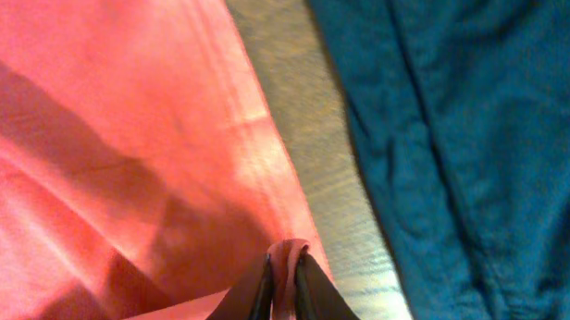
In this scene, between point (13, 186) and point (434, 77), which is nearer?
point (434, 77)

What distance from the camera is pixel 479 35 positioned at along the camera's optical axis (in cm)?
13.7

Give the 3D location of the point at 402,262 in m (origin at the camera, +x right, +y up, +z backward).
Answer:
(0.058, -0.050, -0.148)

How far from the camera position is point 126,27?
0.153 meters

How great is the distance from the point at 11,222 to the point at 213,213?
11.7cm

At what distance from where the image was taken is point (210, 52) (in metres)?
0.153

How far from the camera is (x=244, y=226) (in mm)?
160

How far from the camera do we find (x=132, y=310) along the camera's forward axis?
0.553ft

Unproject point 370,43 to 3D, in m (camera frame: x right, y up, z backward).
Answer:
(0.041, 0.056, -0.142)

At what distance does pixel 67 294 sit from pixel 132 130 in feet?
0.337

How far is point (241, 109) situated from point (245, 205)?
50 millimetres

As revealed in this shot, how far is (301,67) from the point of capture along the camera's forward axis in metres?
0.149

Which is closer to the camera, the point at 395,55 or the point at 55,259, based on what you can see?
the point at 395,55

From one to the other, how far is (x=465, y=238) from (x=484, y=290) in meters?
0.026

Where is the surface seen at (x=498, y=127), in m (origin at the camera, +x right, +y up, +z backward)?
(0.098, 0.015, -0.137)

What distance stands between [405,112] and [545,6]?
0.249 ft

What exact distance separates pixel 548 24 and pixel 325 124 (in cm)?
10.8

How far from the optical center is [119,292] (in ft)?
0.553

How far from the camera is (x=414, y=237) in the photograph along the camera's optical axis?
5.74 inches

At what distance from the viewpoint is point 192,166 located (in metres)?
0.163
